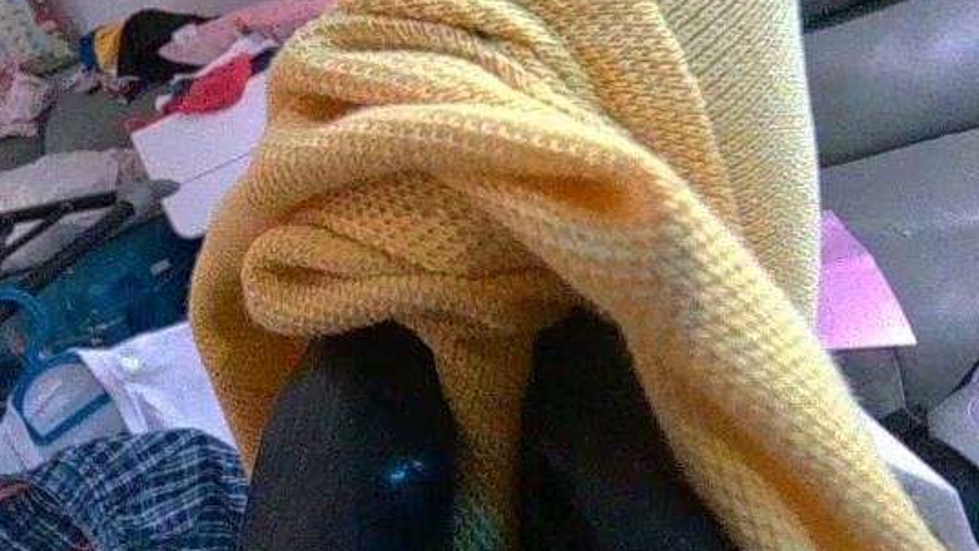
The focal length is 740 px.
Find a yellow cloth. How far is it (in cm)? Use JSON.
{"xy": [544, 114], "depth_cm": 6.1}
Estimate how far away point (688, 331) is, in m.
0.06
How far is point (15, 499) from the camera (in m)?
0.55
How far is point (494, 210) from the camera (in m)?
0.06
